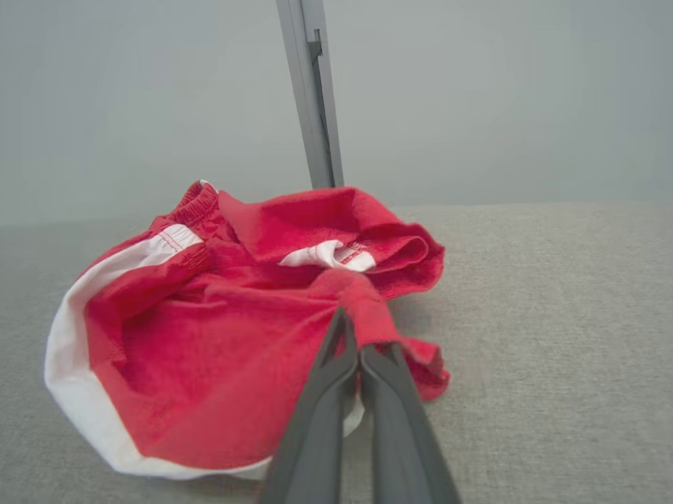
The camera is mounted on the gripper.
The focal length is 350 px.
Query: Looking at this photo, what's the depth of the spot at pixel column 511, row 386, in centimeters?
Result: 16.6
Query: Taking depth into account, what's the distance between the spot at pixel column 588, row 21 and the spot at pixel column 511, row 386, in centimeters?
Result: 54.9
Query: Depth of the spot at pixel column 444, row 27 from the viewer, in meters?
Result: 0.511
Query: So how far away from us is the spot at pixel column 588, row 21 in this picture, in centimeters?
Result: 46.6
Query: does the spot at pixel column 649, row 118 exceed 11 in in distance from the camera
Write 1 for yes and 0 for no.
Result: 1
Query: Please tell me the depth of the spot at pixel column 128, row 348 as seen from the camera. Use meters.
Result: 0.177
